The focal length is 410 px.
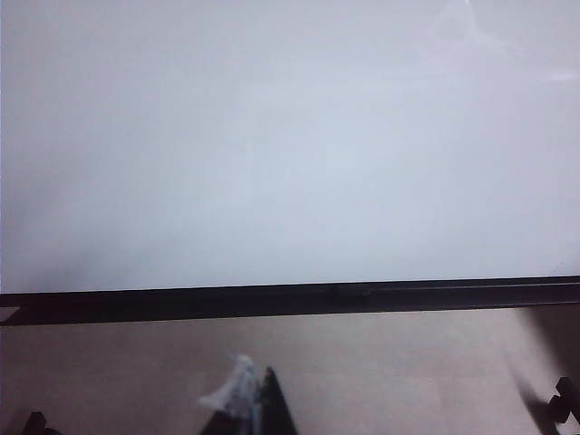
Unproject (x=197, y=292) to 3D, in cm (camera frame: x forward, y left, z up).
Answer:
(39.6, 9.7, -7.1)

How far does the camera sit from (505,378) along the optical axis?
1.037ft

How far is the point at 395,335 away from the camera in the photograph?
1.150ft

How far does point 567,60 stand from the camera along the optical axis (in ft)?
1.019

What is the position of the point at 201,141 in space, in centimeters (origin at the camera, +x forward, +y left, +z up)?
(32.8, 7.7, 6.1)

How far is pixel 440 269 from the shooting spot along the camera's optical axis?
0.406 m

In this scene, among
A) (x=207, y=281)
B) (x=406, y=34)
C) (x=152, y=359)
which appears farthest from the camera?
(x=207, y=281)

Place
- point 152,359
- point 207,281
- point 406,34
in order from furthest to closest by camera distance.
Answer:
point 207,281
point 152,359
point 406,34

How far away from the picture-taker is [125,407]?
299 mm

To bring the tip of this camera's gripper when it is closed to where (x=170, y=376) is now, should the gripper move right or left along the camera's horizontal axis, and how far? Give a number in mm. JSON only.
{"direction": "left", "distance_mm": 89}

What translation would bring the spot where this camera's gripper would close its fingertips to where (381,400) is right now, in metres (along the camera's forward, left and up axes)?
(0.206, -0.070, -0.094)

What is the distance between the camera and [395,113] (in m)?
0.324

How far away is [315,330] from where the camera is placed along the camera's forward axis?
356mm

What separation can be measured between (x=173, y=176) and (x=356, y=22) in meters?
0.185

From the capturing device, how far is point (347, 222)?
373 millimetres

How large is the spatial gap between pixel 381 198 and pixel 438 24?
0.142 metres

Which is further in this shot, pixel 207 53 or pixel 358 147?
pixel 358 147

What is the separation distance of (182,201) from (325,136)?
0.134 meters

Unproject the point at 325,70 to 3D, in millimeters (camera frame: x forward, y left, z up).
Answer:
(304, -21, 109)

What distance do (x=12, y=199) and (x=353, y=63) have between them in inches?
11.83

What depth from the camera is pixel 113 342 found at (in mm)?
349

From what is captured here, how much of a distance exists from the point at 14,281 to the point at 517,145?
46.9cm

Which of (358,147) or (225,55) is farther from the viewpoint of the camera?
(358,147)

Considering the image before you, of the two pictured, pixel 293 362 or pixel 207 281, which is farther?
pixel 207 281

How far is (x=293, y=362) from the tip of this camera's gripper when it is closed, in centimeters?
24.5

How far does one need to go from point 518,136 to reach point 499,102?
37mm

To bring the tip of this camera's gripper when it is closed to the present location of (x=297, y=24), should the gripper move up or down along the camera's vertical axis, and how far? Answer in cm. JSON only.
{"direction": "up", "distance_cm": 17.3}
